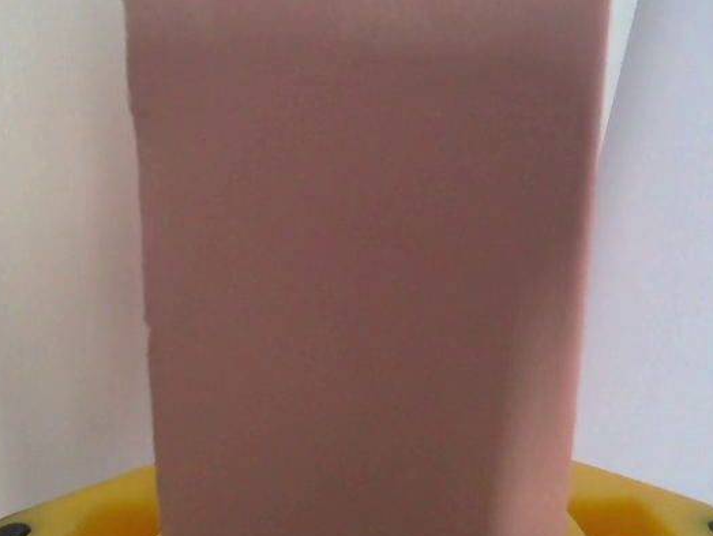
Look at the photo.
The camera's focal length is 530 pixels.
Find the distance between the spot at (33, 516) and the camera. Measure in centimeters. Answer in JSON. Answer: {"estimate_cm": 6.6}
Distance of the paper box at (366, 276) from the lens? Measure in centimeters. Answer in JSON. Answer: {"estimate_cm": 5.1}
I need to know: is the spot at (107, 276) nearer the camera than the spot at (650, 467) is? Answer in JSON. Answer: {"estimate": true}
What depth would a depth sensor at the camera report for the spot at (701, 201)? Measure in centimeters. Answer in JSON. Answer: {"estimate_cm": 38.2}
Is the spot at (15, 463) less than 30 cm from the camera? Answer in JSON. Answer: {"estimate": true}
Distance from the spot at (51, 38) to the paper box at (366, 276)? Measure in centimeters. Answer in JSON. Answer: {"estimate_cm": 10.1}
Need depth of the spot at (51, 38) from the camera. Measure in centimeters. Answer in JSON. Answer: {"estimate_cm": 11.0}
